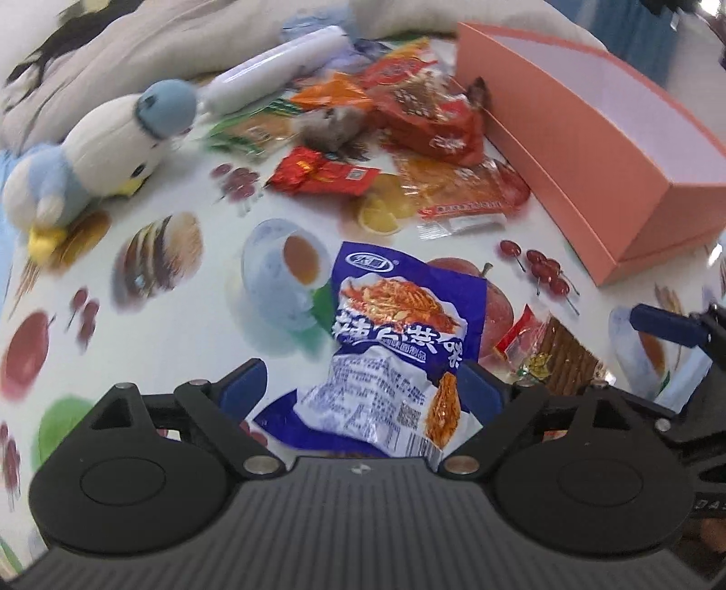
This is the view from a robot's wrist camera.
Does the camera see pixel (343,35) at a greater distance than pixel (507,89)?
Yes

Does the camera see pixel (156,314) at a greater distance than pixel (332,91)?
No

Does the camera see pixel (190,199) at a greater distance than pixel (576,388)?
Yes

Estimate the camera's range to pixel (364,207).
About 11.5 inches

